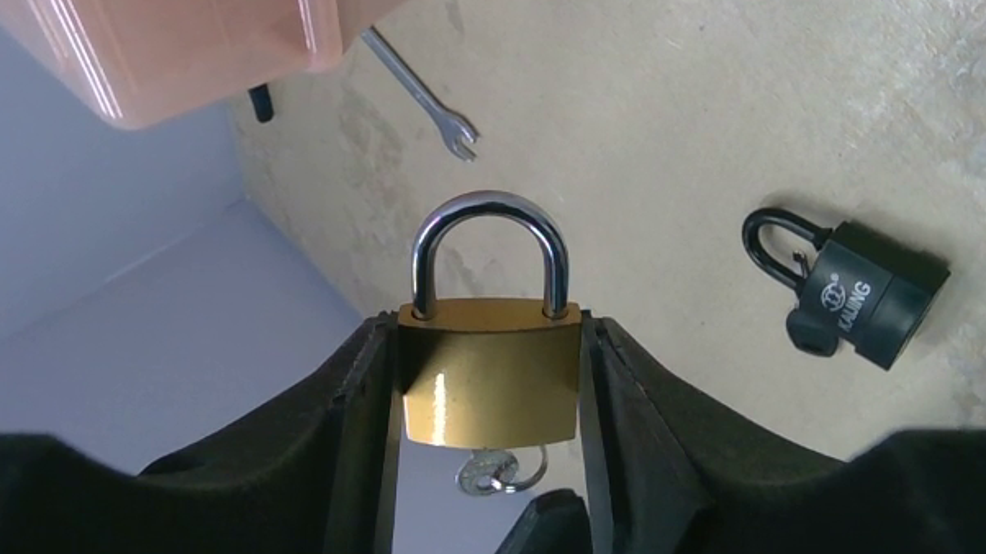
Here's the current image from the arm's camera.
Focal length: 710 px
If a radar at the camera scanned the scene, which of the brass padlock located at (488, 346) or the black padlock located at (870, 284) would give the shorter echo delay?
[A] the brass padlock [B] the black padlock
A
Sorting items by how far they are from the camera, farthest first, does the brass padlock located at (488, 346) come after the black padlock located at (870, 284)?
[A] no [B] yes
B
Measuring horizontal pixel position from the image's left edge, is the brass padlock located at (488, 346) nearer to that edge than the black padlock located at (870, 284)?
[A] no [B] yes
B
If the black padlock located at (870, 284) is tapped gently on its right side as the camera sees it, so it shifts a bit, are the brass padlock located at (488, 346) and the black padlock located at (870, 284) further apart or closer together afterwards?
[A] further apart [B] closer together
B
